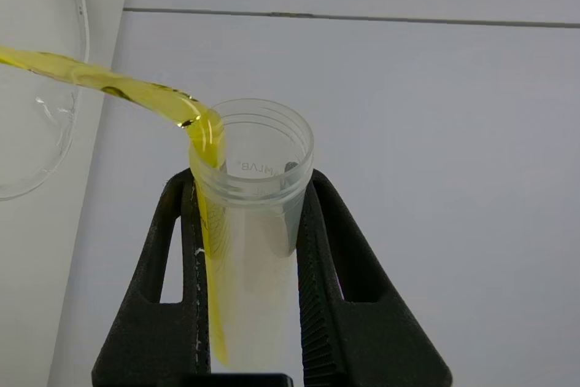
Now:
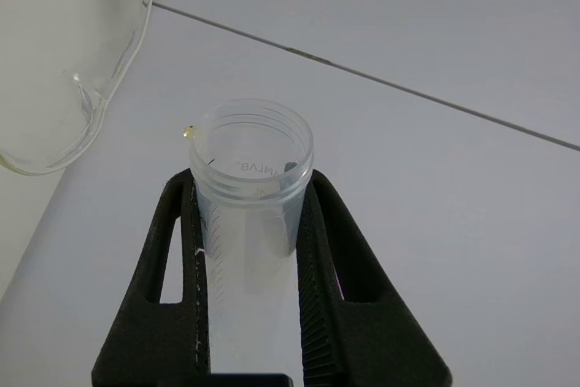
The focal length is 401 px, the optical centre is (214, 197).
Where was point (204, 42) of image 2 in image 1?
[187, 31]
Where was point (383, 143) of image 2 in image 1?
[392, 83]
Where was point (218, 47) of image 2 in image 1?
[201, 33]
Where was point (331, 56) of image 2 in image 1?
[317, 9]
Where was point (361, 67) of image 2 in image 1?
[351, 12]
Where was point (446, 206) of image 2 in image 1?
[475, 130]
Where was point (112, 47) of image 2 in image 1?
[98, 62]
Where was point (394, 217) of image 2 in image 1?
[421, 155]
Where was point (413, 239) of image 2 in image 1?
[446, 174]
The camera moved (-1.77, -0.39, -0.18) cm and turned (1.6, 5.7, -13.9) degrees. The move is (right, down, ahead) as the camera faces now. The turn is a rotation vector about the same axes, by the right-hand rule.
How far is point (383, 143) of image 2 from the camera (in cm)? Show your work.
Same point in image 1: (392, 83)
Lens distortion: small
Corrected for the turn = (392, 83) rotated by (-1.6, -5.7, 13.9) degrees = (365, 138)
Shift in x = 365 − 383 = -18 px
Pixels from centre = 365 − 214 = 151 px
Depth = (focal length × move right − pixels from centre × move ahead) ÷ shift = (401 × (-1.77) − 151 × (-0.18)) ÷ (-18) = (-709.77 − (-27.18)) ÷ (-18) = -682.59 ÷ (-18) = 37.9 cm
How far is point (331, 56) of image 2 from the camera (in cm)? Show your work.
Same point in image 1: (317, 9)
Lens distortion: small
Corrected for the turn = (317, 9) rotated by (-1.6, -5.7, 13.9) degrees = (314, 51)
Shift in x = 314 − 331 = -17 px
Pixels from centre = 314 − 214 = 100 px
Depth = (focal length × move right − pixels from centre × move ahead) ÷ shift = (401 × (-1.77) − 100 × (-0.18)) ÷ (-17) = (-709.77 − (-18)) ÷ (-17) = -691.77 ÷ (-17) = 40.7 cm
